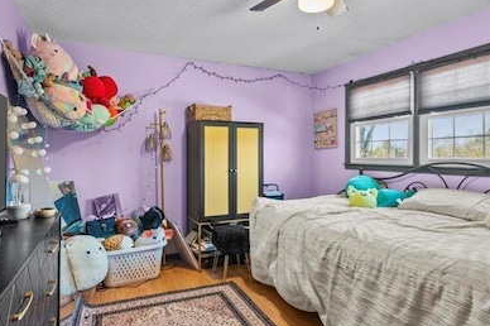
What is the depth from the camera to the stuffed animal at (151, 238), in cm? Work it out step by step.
Edge pixels: (134, 240), (165, 234)
Physical size across the line of sight ≈ 31.5 cm
Size in pixels = √((165 − 134)² + (240 − 234)²) = 32 px
Focal length ≈ 310 px
Depth = focal length × physical size ÷ size in pixels = 310 × 31.5 ÷ 32 = 305.2 cm
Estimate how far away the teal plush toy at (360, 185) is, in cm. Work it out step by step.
Edge pixels: (343, 191), (379, 183)
Physical size across the line of sight ≈ 40.1 cm
Size in pixels = √((379 − 343)² + (191 − 183)²) = 37 px
Depth = focal length × physical size ÷ size in pixels = 310 × 40.1 ÷ 37 = 336.0 cm
